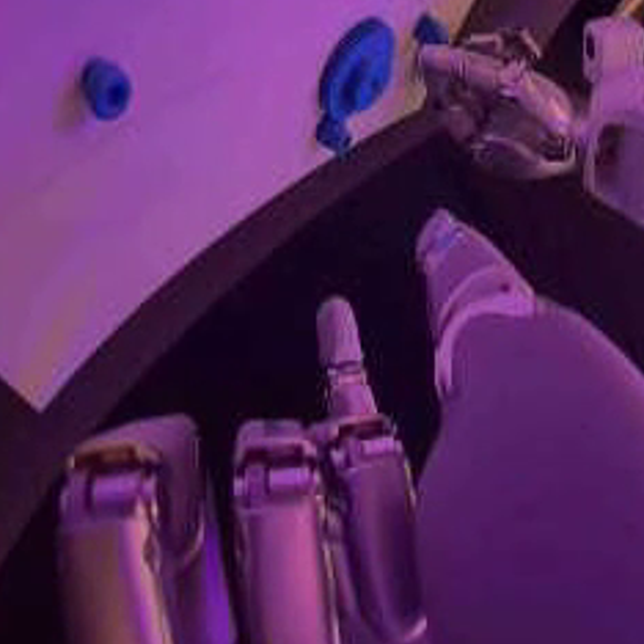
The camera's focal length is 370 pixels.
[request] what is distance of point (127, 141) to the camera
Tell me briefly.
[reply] Approximately 15 centimetres.
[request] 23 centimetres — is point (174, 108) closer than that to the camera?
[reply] yep
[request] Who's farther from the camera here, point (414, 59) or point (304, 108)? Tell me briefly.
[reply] I think point (414, 59).
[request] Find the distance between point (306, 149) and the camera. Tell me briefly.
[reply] Somewhere near 27 centimetres.
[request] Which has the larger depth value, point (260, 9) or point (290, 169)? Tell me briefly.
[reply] Point (290, 169), by depth.
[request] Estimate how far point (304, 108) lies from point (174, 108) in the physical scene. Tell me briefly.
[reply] They're about 10 centimetres apart.
